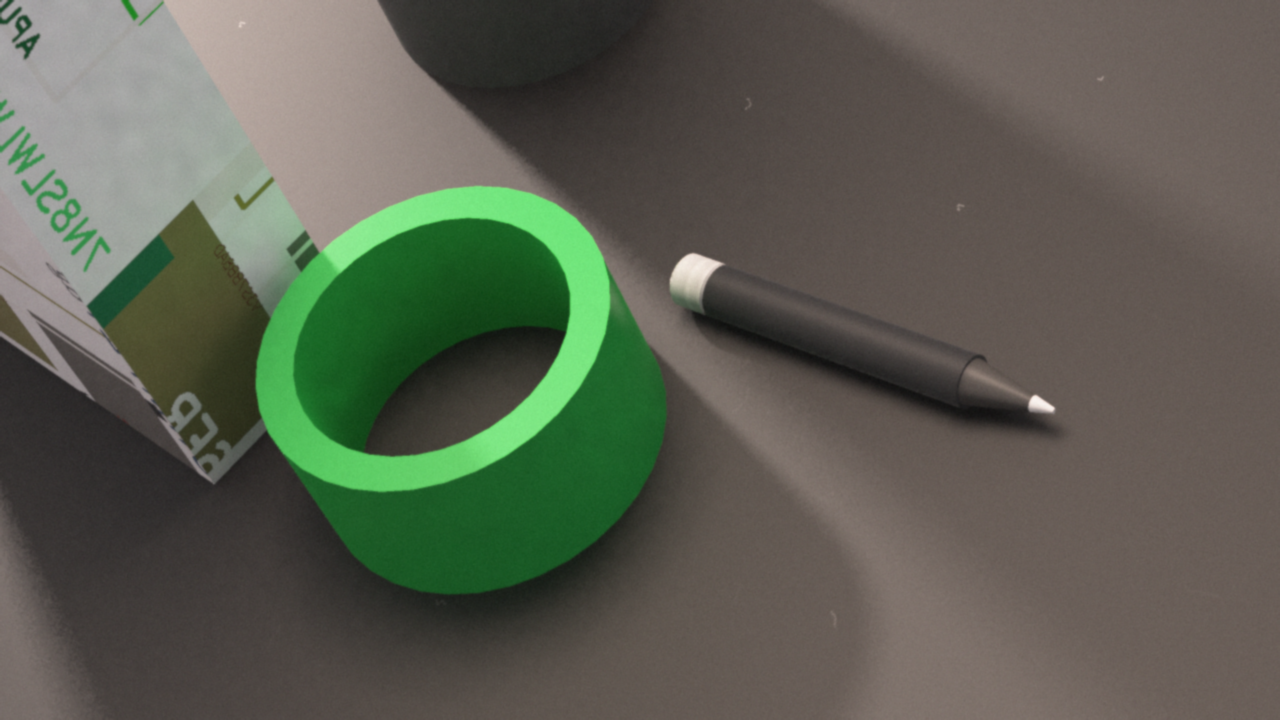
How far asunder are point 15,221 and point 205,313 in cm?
6.8

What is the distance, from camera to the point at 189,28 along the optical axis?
103.4cm

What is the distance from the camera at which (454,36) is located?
0.962 m

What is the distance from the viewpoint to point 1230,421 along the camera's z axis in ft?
2.715

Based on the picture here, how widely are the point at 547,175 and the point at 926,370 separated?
0.495ft

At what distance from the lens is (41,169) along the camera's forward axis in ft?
2.715

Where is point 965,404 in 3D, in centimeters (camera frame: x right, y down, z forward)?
(8.2, 1.1, 84.9)

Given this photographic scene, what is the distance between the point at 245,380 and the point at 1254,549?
10.95 inches

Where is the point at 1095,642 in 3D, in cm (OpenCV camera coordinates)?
(10.9, 6.7, 80.2)

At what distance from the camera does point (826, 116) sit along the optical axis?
3.051 feet

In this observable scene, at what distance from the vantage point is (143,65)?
83.7 centimetres

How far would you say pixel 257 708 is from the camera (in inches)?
34.21

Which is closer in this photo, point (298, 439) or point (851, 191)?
point (298, 439)

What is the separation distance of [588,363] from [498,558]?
0.058m

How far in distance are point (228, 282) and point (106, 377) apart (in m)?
0.049

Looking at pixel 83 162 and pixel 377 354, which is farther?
pixel 377 354

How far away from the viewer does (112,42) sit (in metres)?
0.827

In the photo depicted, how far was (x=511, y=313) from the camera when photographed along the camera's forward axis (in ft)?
3.001

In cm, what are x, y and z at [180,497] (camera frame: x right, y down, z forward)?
(-12.6, 3.8, 92.1)

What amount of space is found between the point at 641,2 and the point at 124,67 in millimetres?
193
